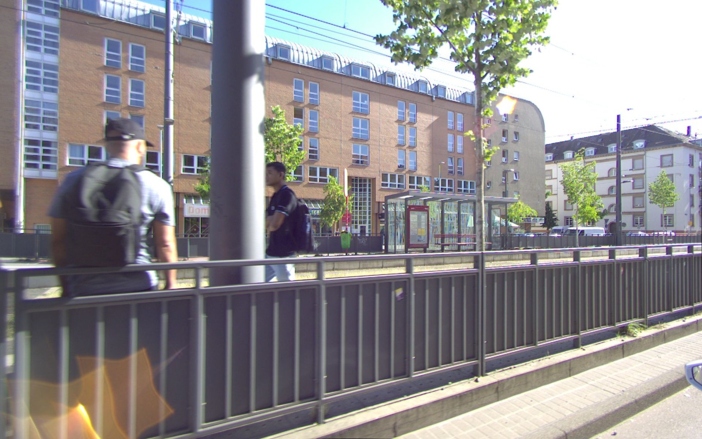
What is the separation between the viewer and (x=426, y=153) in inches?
1732

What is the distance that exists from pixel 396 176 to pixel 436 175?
6.12m

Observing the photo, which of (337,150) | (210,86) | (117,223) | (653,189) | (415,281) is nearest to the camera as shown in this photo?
(117,223)

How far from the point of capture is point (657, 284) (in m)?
4.64

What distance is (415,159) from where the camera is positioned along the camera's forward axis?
4309cm

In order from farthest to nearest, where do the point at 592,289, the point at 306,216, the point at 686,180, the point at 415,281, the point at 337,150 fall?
1. the point at 686,180
2. the point at 337,150
3. the point at 415,281
4. the point at 592,289
5. the point at 306,216

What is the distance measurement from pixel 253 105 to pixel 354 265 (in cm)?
1078

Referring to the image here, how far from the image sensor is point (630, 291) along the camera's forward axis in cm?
429

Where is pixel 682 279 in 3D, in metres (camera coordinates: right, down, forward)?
(4.57, 0.76, 5.00)

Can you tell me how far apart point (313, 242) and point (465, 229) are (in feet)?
59.4

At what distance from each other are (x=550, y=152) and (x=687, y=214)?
2441 cm

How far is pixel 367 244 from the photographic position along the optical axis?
1707cm

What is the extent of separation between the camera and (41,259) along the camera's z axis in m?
1.65

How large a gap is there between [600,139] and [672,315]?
261ft

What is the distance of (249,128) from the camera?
2225 mm

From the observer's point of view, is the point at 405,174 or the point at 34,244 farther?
the point at 405,174

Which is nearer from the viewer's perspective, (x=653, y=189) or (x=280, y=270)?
(x=280, y=270)

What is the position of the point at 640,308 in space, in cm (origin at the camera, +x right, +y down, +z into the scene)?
(344, 99, 432)

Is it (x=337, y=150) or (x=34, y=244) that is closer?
(x=34, y=244)

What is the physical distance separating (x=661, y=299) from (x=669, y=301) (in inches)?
8.9

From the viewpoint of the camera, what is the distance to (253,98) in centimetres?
226

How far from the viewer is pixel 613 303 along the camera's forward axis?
13.3 ft

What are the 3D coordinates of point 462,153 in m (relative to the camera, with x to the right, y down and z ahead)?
(14.24, -8.60, 46.99)
